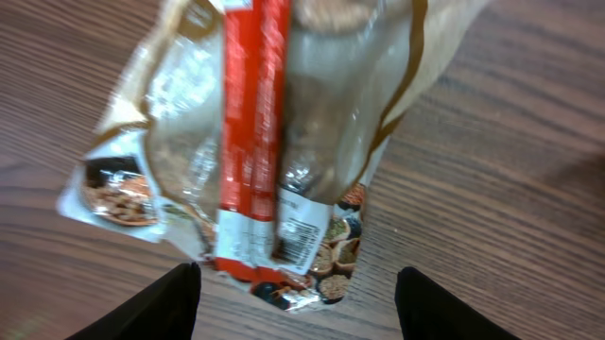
Question: Judging by the photo, are the gripper fingertips left of the packet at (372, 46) or right of it?
Answer: left

Question: Along the camera's axes, how far is it from the barcode at (299, 234) to the packet at (372, 46) in each of left/right, up/down and forward/back? (in inches) Roughly is fine.
Answer: 1 to the right; 3 up; 1 back

